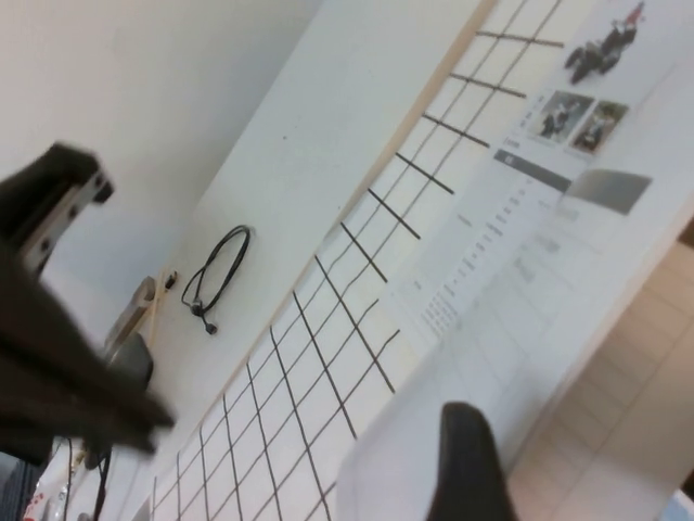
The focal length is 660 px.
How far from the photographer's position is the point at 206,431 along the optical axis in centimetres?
63.5

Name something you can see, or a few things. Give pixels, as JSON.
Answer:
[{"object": "coiled black cable", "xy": [218, 272]}, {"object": "page", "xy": [510, 315]}]

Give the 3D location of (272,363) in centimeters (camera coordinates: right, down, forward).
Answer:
(-6.5, 8.0, 59.3)

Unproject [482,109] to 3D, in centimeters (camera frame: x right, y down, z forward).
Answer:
(10.7, -13.0, 51.8)

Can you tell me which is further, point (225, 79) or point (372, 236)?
point (225, 79)

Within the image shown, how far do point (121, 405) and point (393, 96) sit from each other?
53.6 centimetres

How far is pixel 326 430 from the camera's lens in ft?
1.52

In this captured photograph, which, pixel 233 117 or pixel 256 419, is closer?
pixel 256 419

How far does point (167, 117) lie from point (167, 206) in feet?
0.53

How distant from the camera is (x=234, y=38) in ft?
3.63

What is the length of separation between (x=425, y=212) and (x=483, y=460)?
0.42 metres

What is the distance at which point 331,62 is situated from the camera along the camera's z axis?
0.91m

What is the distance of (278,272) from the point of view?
2.263ft

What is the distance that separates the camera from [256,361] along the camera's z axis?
0.62 m

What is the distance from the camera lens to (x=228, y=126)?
3.835 ft

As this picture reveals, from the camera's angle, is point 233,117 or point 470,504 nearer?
point 470,504

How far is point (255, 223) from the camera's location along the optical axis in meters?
0.83

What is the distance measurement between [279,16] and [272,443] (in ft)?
2.67
